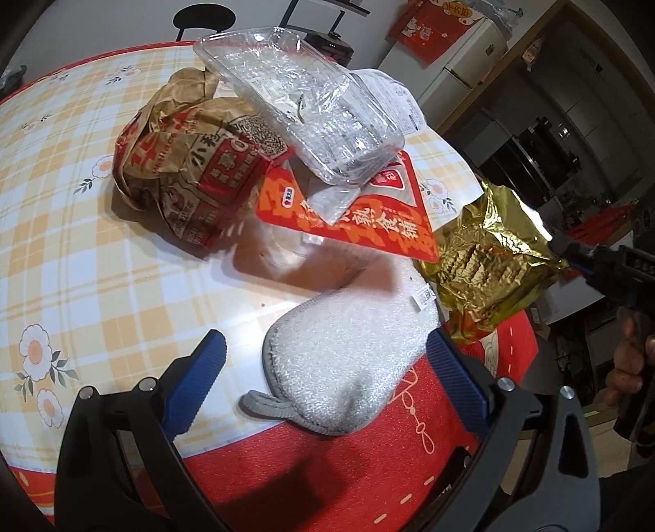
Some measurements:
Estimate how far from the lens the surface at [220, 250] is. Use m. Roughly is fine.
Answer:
I'd estimate 0.17 m.
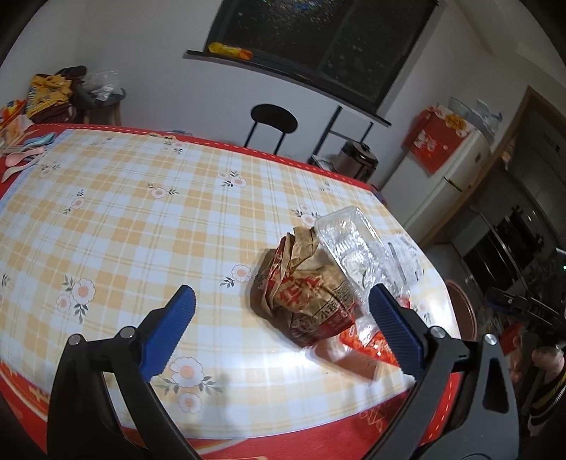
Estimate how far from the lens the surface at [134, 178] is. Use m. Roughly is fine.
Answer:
I'd estimate 0.35 m.
